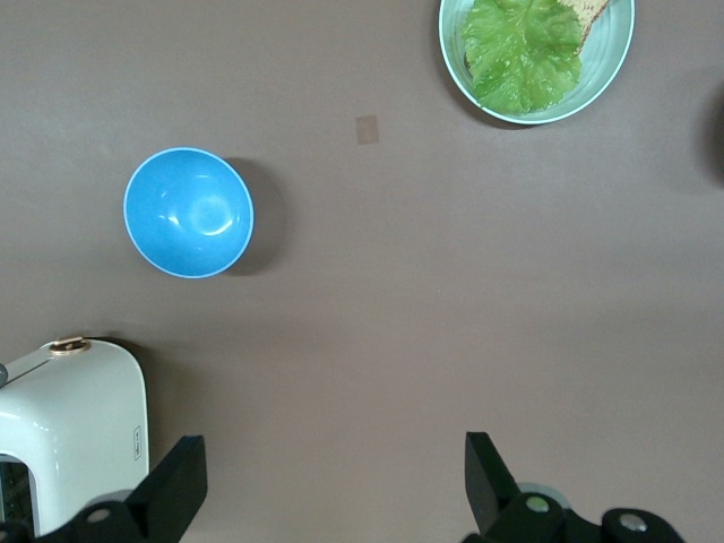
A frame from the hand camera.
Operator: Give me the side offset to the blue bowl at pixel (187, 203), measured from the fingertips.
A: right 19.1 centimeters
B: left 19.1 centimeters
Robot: B: left 19.1 centimeters
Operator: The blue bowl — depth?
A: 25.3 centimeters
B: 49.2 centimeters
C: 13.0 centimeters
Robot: B: 49.2 centimeters
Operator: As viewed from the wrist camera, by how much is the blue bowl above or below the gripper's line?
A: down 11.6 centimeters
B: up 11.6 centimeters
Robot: B: up 11.6 centimeters
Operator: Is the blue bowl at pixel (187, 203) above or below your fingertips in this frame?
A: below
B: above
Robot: B: above
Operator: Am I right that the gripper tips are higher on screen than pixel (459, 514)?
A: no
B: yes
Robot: B: yes
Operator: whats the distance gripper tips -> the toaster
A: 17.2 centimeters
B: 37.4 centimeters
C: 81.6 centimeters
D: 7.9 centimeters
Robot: B: 37.4 centimeters
